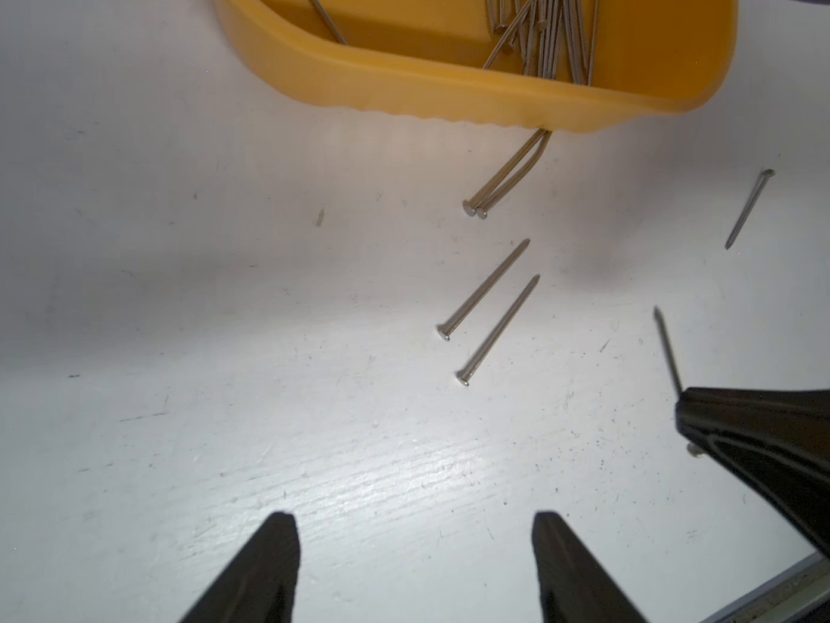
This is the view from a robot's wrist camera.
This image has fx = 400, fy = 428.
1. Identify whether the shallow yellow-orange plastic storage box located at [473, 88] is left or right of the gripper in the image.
right
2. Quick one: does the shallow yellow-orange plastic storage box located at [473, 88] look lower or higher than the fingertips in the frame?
higher
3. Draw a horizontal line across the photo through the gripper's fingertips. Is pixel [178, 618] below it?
yes
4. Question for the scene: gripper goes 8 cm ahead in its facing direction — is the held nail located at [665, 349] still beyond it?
yes
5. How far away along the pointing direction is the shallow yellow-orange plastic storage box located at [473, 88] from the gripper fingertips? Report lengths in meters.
0.099 m
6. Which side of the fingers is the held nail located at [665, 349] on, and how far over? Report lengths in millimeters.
right by 170 mm
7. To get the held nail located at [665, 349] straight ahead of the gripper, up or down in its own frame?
down
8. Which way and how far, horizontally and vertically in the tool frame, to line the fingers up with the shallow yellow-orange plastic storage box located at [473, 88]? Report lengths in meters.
right by 0.019 m, up by 0.087 m
